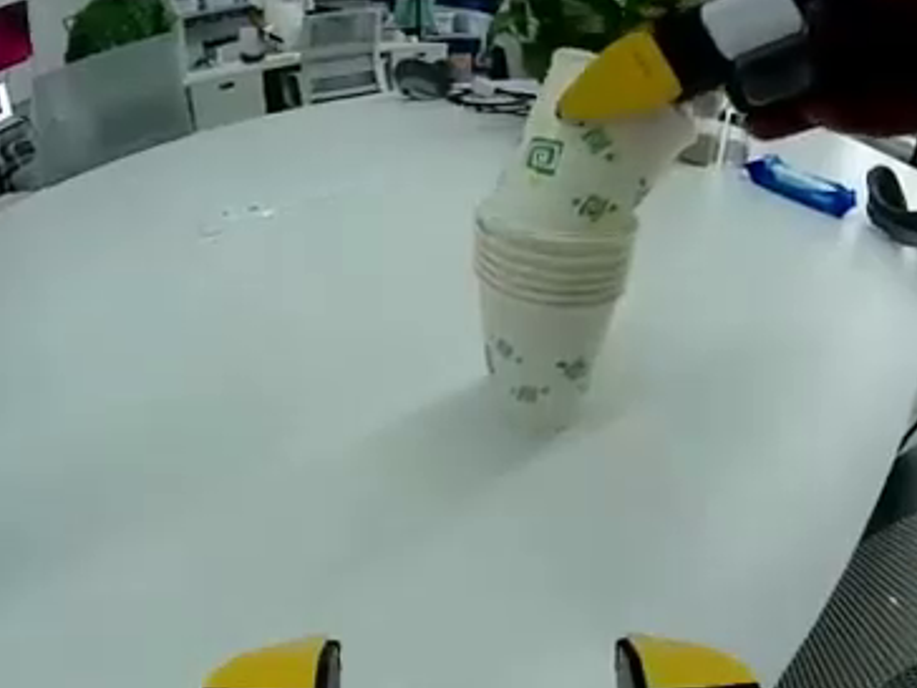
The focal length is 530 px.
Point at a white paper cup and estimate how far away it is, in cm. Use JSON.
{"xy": [545, 346], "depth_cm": 24.3}
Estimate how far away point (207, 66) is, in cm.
261.4
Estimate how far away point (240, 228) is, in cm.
49.4
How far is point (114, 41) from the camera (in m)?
1.32
